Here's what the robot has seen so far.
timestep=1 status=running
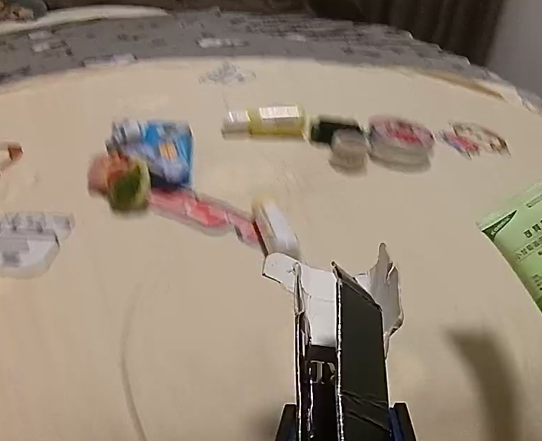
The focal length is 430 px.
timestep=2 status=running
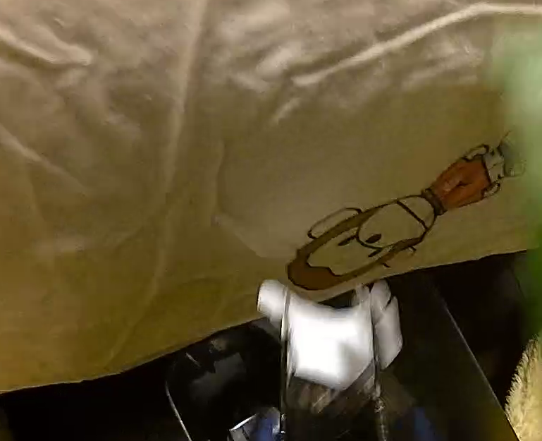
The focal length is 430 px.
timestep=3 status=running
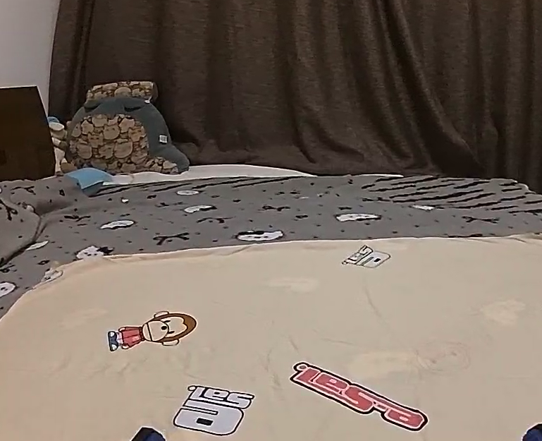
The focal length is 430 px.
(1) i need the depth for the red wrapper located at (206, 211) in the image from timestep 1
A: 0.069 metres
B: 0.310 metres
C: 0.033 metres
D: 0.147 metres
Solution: B
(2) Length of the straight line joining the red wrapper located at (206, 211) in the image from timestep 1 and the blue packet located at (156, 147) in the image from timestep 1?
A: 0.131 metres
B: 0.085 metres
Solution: B
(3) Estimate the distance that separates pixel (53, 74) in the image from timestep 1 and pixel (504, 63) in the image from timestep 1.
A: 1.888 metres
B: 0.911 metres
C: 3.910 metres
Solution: A
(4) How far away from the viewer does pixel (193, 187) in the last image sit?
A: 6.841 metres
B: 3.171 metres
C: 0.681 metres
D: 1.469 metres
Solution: D
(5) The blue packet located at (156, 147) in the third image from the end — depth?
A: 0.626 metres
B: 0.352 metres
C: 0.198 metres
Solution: B
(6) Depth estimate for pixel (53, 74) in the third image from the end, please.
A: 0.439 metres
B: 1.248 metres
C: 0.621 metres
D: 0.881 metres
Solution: C
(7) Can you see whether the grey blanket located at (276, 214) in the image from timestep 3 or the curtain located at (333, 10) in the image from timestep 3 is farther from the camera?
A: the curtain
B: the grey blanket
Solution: A
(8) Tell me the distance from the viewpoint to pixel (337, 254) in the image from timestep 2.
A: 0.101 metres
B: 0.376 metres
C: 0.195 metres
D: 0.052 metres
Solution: C
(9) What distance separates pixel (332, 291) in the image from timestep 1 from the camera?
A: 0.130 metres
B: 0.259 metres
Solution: A
